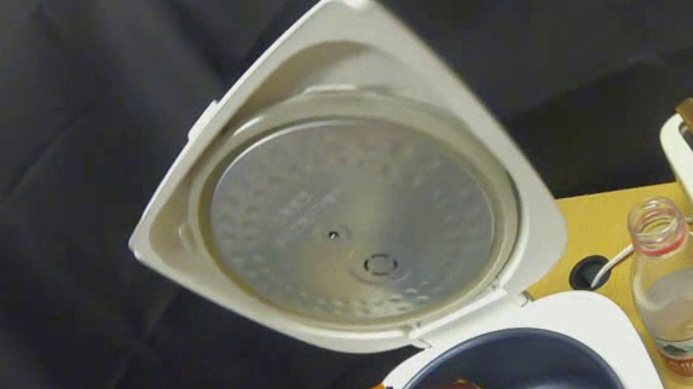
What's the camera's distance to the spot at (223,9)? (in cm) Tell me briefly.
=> 52.2 cm from the camera.
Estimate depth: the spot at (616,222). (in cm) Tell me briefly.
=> Depth: 41.8 cm.
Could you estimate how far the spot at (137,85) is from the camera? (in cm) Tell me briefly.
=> Approximately 63.8 cm.
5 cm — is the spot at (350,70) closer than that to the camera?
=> No
